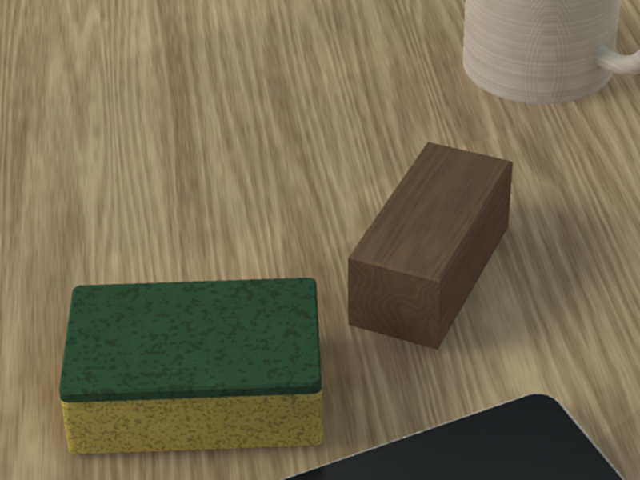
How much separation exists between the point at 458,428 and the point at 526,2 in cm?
25.1

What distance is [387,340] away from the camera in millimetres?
668

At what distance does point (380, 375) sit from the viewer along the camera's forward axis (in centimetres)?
65.1

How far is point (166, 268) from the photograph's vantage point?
70.8 centimetres

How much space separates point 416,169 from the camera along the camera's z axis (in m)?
0.699

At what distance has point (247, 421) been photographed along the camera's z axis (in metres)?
0.608

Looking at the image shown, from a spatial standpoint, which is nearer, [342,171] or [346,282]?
[346,282]

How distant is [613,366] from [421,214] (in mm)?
101

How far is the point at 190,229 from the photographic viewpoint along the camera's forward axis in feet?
2.397

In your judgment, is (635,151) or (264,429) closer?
(264,429)

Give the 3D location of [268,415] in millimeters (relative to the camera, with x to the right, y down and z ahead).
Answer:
(-20, 67, 607)

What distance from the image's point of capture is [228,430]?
0.611 m

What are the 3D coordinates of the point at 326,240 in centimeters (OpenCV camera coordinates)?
(0.3, 0.0, 72.3)

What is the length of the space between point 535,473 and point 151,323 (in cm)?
15.9

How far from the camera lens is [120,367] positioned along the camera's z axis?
607mm

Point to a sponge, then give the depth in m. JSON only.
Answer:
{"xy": [192, 366], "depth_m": 0.607}

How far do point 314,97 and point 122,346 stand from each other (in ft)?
0.795

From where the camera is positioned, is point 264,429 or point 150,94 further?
point 150,94
